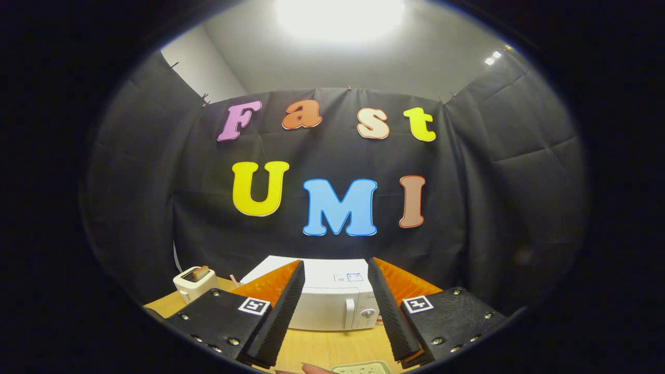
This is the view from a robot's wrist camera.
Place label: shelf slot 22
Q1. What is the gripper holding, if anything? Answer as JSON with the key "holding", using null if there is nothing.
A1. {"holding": null}

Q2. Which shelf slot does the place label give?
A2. Shelf slot 22

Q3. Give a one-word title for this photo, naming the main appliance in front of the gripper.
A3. Microwave

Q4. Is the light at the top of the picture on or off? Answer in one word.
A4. On

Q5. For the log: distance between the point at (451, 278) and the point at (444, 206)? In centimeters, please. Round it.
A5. 50

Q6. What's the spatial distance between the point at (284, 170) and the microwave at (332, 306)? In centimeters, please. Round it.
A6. 68

